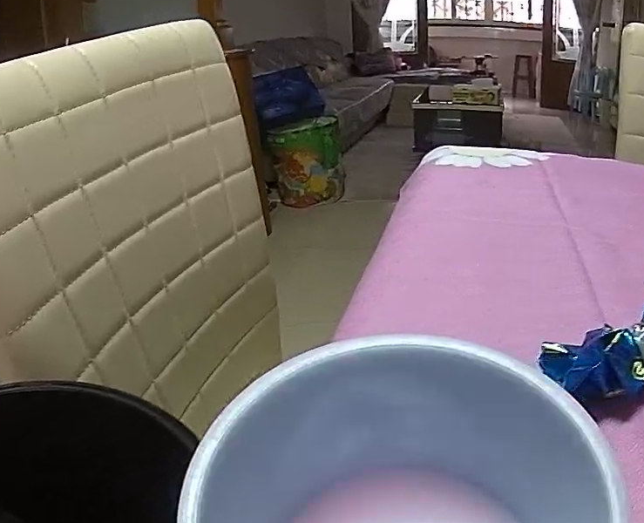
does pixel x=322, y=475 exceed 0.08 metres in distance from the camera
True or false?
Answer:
true
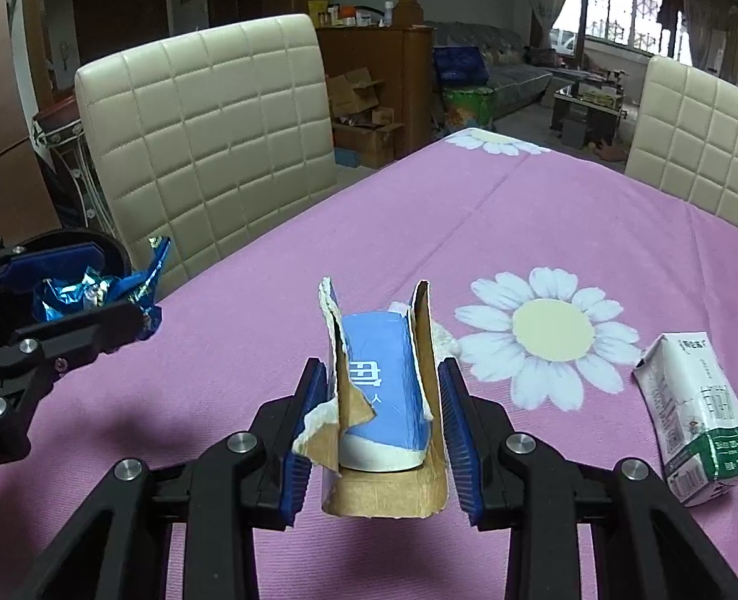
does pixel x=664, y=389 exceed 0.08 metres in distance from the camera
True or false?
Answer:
true
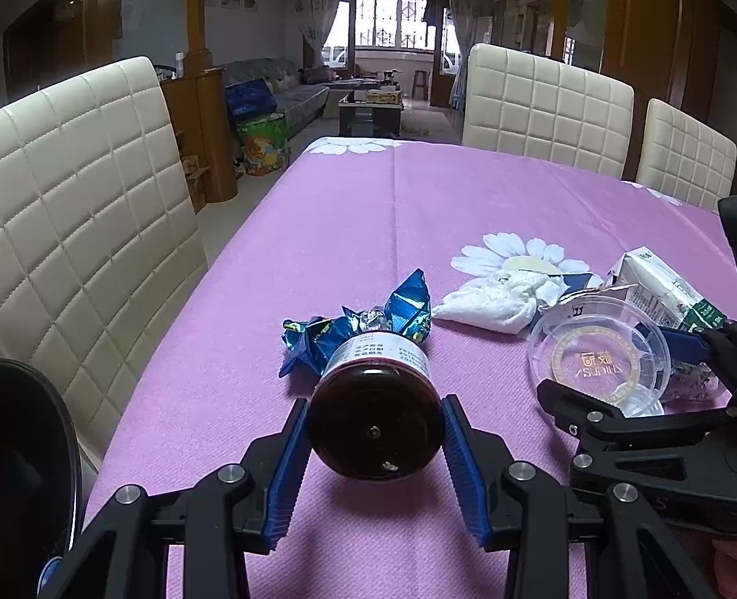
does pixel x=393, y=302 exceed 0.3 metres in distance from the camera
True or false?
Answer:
false
